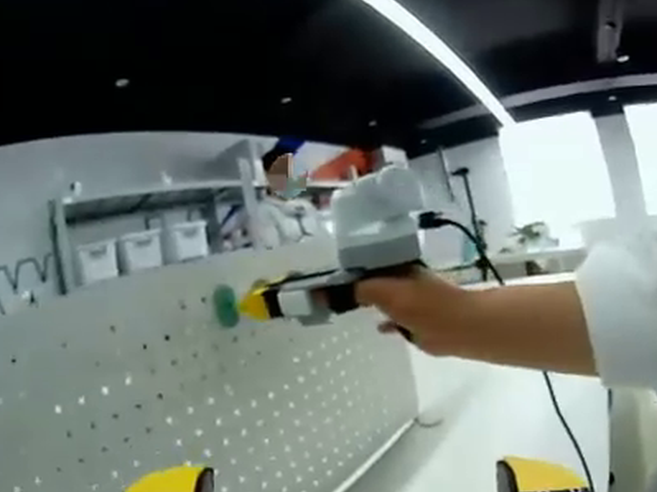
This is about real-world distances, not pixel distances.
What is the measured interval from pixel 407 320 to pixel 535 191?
5490mm

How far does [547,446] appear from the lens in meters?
0.394

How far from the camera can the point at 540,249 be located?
3071 mm

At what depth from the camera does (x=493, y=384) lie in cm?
66.5

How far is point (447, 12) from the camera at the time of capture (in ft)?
8.263

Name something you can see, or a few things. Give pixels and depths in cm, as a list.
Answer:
- white table (461, 479): 39.2 cm

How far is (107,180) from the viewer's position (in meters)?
2.433

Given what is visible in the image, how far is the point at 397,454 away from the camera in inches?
19.73

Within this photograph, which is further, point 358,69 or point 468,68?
point 358,69

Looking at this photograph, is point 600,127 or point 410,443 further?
point 600,127

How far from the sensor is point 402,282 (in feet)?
0.867

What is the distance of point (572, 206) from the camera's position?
433.5cm

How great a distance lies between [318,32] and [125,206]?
201.4 centimetres

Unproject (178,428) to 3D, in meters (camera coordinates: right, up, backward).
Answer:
(-0.154, -0.175, -0.293)

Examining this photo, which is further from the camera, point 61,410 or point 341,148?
point 341,148

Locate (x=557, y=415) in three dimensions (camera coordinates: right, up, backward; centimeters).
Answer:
(40.3, -28.3, -46.4)

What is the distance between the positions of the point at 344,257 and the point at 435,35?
9.097 feet

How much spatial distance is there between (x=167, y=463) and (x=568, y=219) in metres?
5.586
